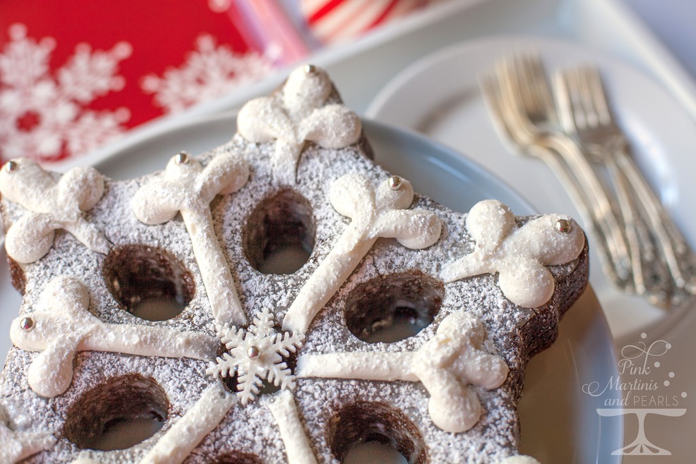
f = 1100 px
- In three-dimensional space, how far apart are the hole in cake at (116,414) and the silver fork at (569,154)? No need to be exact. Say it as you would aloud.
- twenty-seven centimetres
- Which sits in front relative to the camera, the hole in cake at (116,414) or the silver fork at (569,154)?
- the hole in cake
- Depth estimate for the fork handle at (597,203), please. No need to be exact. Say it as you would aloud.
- fifty-four centimetres
